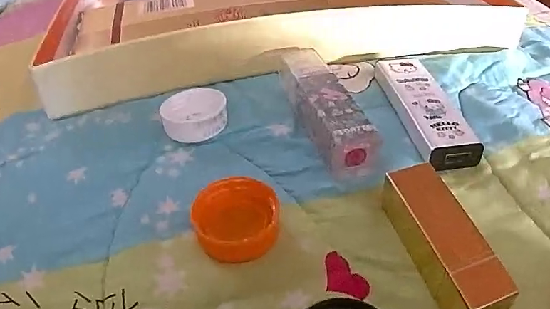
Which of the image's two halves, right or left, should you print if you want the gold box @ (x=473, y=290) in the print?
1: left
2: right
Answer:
2: right
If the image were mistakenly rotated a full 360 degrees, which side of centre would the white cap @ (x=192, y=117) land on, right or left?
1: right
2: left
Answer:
2: left
